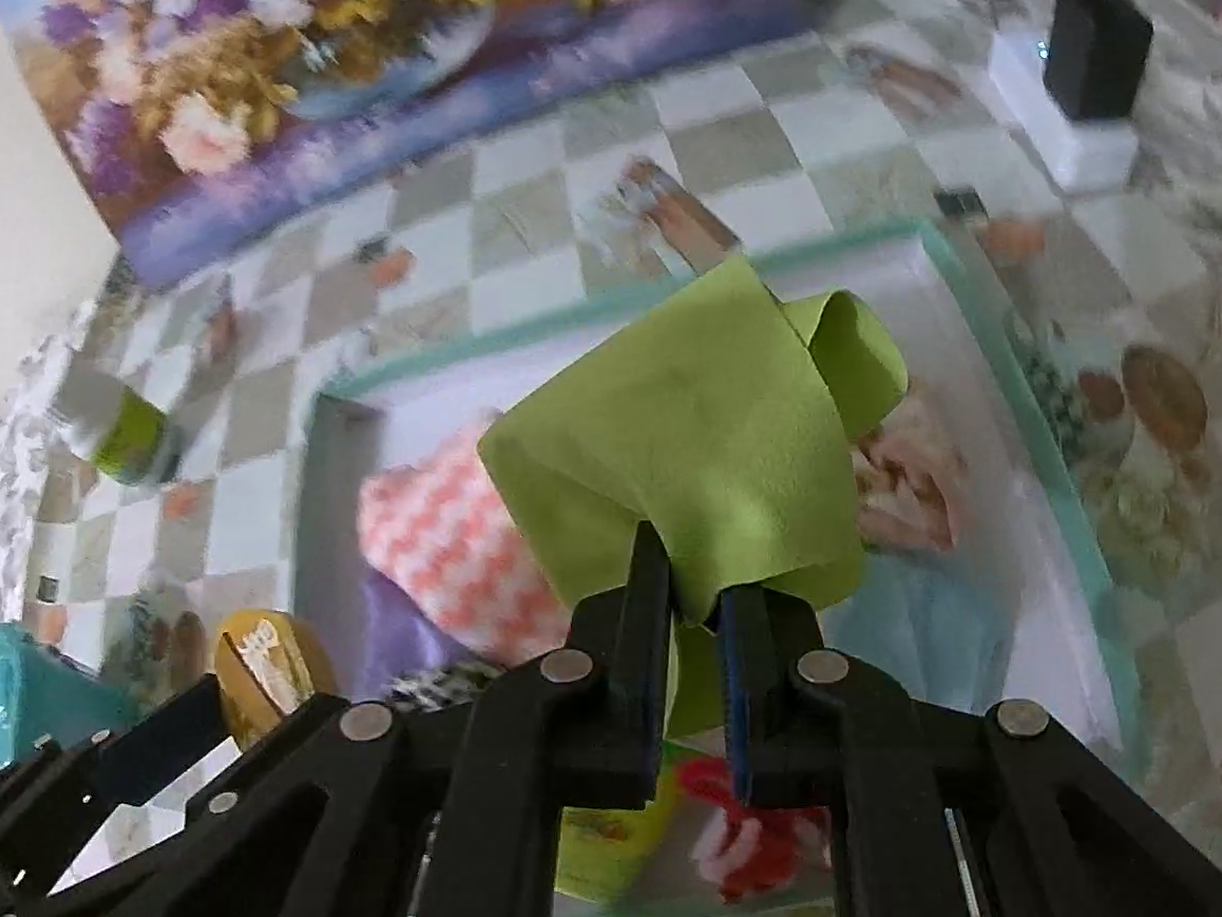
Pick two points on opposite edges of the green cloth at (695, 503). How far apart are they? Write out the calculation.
Real size ~ 9.2 cm
Endpoints: (564, 603), (898, 352)
Apparent size = sqrt((898 - 564)**2 + (603 - 352)**2) = 418 px
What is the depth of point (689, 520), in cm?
11.5
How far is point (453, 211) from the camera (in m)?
0.373
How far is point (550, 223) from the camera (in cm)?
34.5
